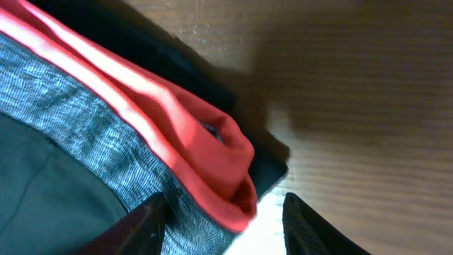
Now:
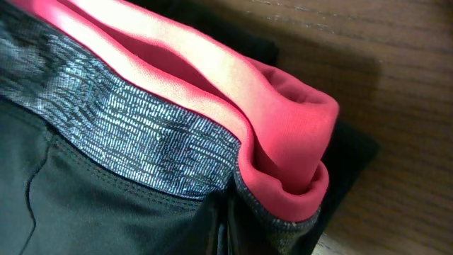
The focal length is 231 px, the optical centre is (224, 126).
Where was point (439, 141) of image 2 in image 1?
[250, 17]
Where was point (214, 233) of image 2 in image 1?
on the gripper
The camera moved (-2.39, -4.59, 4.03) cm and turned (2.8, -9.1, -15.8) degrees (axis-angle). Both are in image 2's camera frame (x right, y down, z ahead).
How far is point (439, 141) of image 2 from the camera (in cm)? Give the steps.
Same point in image 1: (250, 17)
Lens distortion: small
Corrected for the turn = (250, 17) rotated by (-2.8, 9.1, 15.8) degrees = (315, 43)
Disparity in x = 315 - 439 = -124 px
Pixels from centre = 315 - 224 = 91 px
Depth = (focal length · move right - pixels from centre · move ahead) / disparity = (231 · (-2.39) - 91 · 4.03) / (-124) = (-552.09 - 366.73) / (-124) = -918.82 / (-124) = 7.4 cm
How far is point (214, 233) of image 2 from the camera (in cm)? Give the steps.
Same point in image 1: it moves with the camera, so can't triangulate
Estimated depth ≈ 6.7 cm
